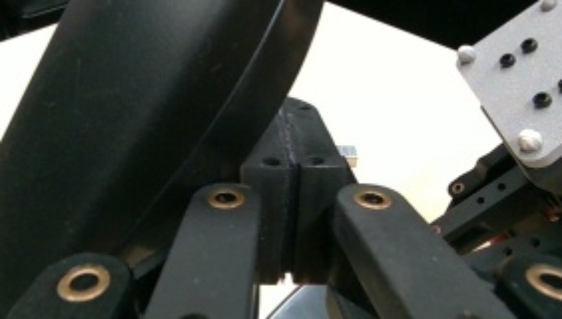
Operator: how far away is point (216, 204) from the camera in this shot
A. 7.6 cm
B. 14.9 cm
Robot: A
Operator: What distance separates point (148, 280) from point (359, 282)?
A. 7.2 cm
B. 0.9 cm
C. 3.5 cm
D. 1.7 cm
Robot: C
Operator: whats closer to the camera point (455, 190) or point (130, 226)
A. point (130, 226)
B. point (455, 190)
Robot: A
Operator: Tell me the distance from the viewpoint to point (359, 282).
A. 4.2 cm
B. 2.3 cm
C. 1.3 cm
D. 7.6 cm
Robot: D
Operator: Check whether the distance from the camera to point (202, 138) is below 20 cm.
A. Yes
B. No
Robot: A
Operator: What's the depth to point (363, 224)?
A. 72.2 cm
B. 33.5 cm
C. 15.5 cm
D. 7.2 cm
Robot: D
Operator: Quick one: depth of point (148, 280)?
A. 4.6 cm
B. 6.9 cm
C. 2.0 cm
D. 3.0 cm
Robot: B
